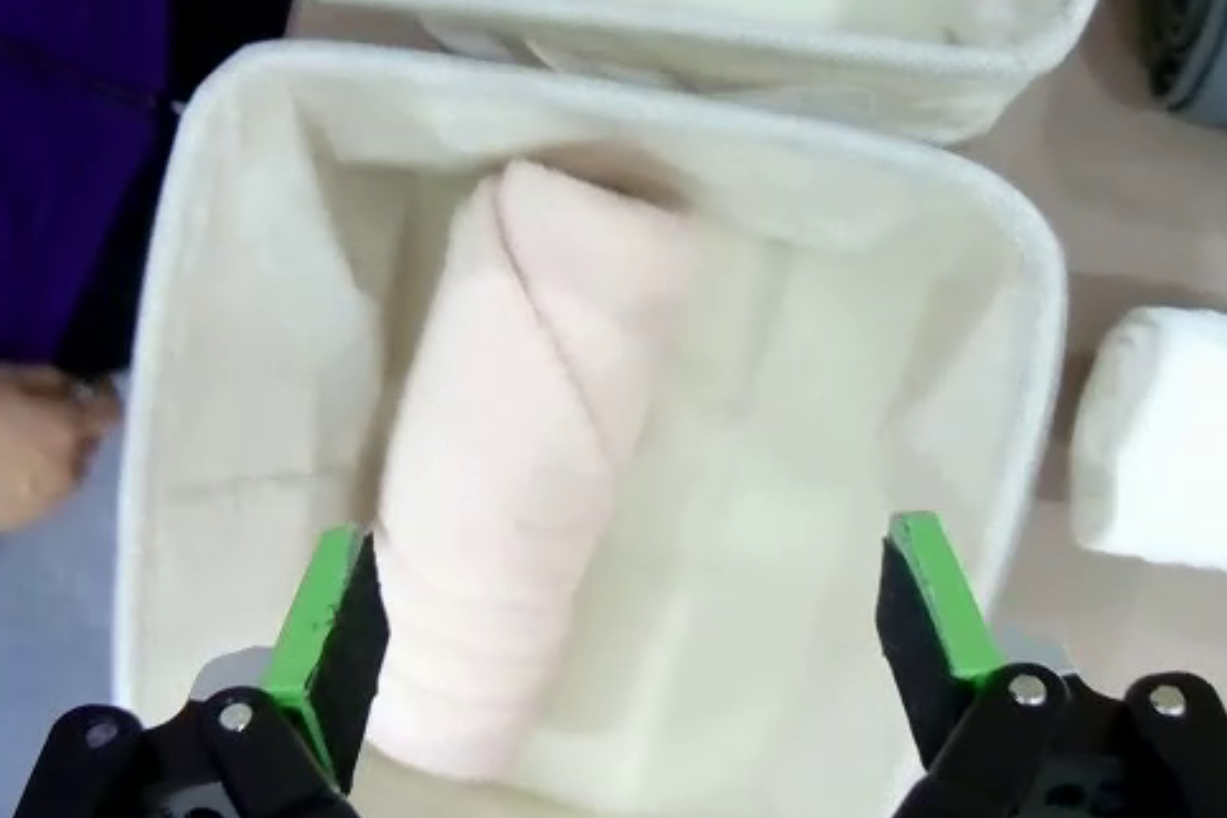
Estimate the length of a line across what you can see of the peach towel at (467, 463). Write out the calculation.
Actual span ≈ 7.5 cm
Endpoints: (389, 437), (611, 511)
Apparent span = √((611 - 389)² + (511 - 437)²) = 234 px
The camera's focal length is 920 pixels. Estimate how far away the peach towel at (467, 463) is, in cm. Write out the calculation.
Distance = focal length × actual span / apparent span = 920 × 7.5 / 234 = 29.5 cm
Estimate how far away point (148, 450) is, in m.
0.23
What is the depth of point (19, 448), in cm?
40.0
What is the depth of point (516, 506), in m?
0.27
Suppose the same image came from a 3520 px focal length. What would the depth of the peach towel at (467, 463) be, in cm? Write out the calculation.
Distance = focal length × actual span / apparent span = 3520 × 7.5 / 234 = 112.8 cm
